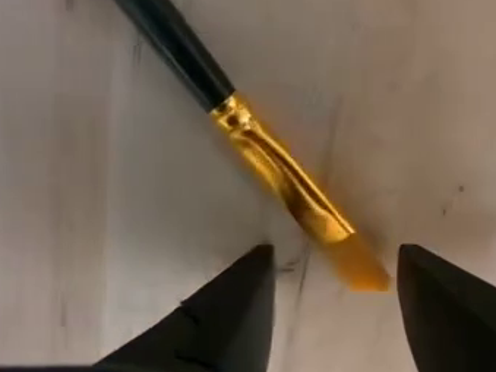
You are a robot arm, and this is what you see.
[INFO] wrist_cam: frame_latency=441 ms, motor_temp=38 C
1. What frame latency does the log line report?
The log line reports a frame latency of 441 ms.
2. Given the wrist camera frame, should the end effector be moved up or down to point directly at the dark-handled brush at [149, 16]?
Up, as the camera sees it.
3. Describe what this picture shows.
A paintbrush with a black handle, a gold metal band and orange bristles lies on a pale, marked surface, with two dark gripper fingers near its tip.
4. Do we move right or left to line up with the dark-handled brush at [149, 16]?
Left, judging by the image.
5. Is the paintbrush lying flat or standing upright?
Lying flat
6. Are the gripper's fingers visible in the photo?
Yes, two dark gripper fingers can be seen at the bottom.
